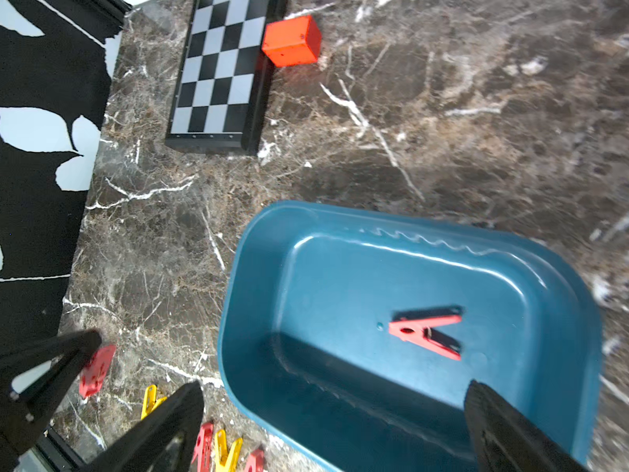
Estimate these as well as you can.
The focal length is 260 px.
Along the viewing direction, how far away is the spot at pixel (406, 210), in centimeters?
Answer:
23.7 cm
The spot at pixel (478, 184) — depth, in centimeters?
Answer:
21.1 cm
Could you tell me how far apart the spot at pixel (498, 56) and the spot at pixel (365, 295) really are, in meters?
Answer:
0.221 m
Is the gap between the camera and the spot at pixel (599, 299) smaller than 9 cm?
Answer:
no
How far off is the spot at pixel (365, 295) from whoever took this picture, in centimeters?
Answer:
24.1 cm
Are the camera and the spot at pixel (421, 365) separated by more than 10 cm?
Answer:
yes
